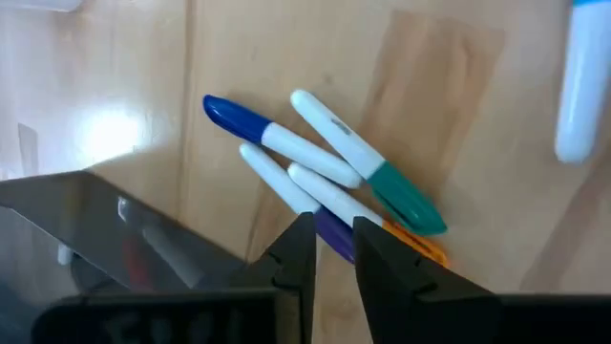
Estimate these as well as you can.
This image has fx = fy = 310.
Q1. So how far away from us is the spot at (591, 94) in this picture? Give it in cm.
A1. 10.2 cm

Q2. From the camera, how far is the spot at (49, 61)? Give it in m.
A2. 0.209 m

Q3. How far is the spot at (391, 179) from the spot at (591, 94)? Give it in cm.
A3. 7.2 cm

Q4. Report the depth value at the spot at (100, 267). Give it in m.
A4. 0.155 m

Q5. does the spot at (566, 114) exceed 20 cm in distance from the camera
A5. no

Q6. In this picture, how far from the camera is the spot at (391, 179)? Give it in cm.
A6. 13.2 cm

